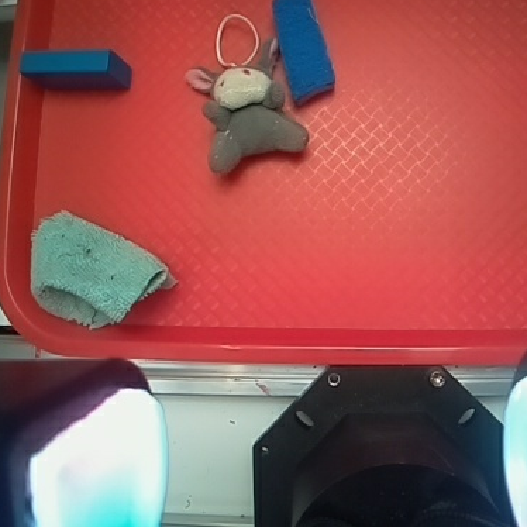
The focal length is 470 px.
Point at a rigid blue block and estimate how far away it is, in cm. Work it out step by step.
Pixel: (302, 44)
Edges: (281, 50), (323, 38)
Size in pixels = √((323 − 281)² + (50 − 38)²) = 44 px
Physical size ≈ 2.8 cm
Depth = focal length × physical size / size in pixels = 470 × 2.8 / 44 = 29.9 cm
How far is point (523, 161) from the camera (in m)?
0.299
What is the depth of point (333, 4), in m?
0.314
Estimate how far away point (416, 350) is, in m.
0.273
